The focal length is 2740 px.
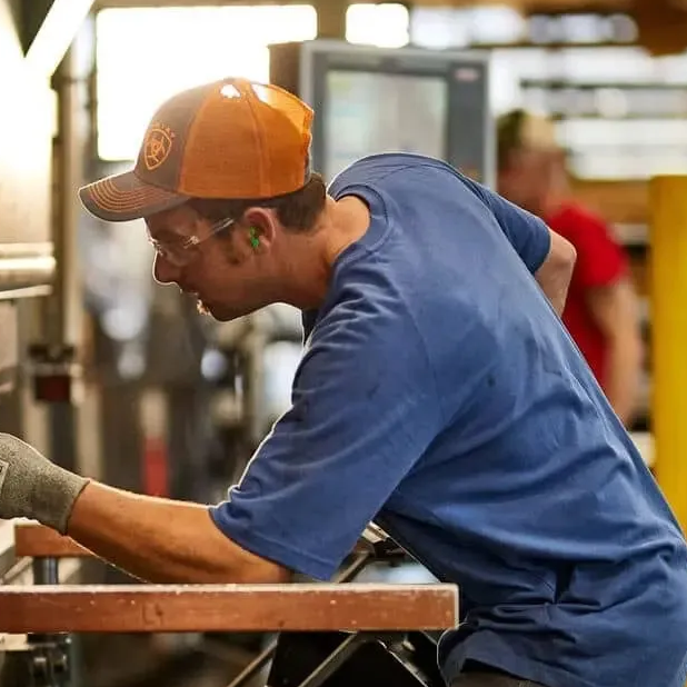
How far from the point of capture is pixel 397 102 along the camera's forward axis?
6.97 m

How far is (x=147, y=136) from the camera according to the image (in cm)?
315

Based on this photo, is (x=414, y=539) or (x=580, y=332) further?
(x=580, y=332)

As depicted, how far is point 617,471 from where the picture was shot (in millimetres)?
2967

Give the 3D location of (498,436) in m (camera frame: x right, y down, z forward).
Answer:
(0.16, 0.10, 2.85)

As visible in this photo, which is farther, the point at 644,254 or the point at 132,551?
the point at 644,254

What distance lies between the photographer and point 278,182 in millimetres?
2987

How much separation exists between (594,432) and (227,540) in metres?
0.45

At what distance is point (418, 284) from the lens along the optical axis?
2803mm

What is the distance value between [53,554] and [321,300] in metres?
0.84

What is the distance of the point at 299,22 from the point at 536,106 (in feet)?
9.72

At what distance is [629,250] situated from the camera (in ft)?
37.8

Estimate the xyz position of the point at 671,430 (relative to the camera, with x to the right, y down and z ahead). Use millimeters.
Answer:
(698, 185, 5823)

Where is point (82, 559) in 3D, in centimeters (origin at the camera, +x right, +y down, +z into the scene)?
(-44, 37, 467)

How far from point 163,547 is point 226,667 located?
745 centimetres

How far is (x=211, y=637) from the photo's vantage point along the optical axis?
9515 mm

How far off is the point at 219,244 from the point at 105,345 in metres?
7.51

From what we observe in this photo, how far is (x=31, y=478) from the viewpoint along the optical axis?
284 centimetres

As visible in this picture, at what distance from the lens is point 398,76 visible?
22.6ft

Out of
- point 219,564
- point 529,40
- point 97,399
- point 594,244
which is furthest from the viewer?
point 529,40

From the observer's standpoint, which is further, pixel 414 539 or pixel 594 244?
pixel 594 244

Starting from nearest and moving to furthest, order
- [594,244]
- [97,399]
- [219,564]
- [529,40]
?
[219,564] < [594,244] < [97,399] < [529,40]

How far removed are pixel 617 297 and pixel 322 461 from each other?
378 cm
